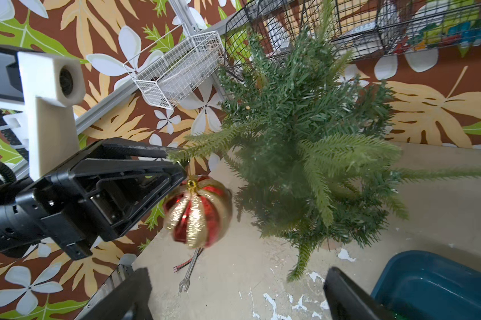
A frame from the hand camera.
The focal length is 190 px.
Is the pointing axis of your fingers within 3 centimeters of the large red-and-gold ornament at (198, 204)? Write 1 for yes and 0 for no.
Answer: 0
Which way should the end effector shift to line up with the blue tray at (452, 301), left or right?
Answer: right
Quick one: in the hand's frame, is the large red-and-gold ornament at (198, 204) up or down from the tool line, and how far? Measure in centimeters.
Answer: 2 centimeters down
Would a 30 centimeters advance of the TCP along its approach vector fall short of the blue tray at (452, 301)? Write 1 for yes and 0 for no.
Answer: 0
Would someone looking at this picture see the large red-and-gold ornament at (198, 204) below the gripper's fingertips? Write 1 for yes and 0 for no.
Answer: 0
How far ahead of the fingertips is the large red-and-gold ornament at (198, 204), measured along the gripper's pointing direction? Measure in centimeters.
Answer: 9 centimeters
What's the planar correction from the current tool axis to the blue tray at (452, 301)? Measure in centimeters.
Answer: 32 centimeters right and 20 centimeters down
